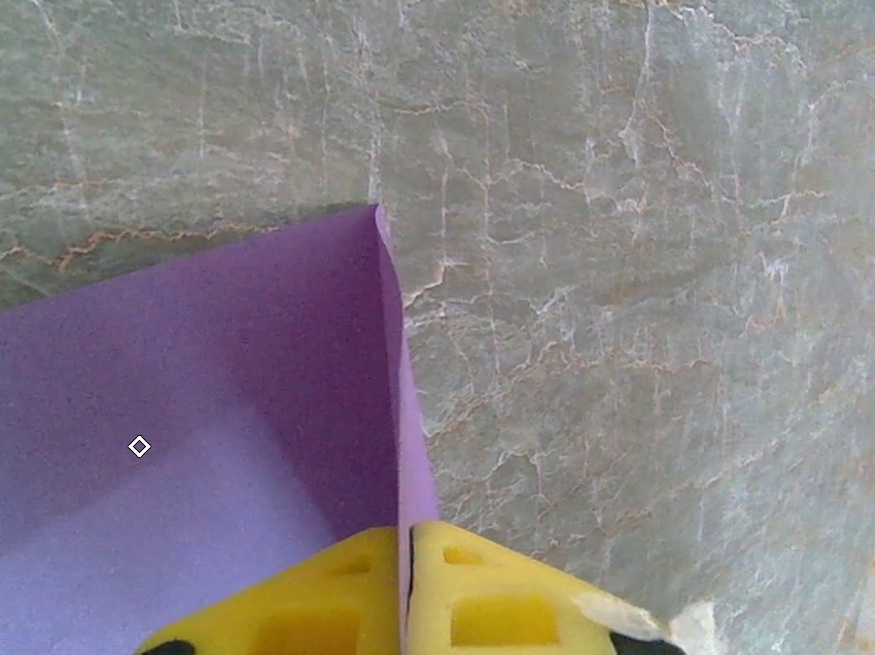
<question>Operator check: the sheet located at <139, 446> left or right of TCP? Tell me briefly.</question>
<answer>It's left for the sheet located at <139, 446>.</answer>
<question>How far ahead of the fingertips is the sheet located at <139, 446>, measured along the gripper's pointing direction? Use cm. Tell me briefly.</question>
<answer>The sheet located at <139, 446>: 1.8cm.</answer>
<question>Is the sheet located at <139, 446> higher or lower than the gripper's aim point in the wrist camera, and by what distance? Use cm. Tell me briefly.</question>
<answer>Go 0.5cm up.</answer>
